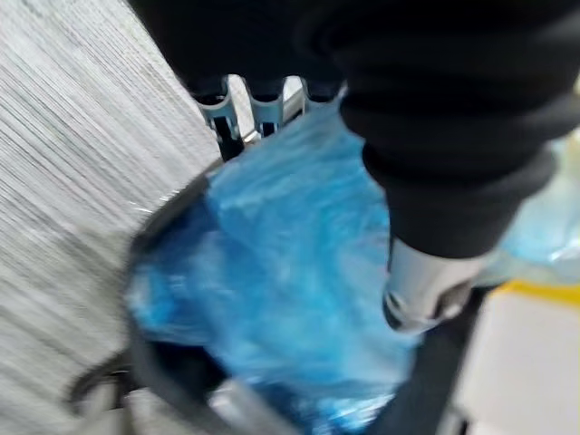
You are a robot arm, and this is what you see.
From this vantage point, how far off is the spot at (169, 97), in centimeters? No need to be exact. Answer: 50 centimeters
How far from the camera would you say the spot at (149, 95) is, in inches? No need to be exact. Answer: 19 inches
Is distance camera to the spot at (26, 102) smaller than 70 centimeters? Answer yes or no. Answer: yes
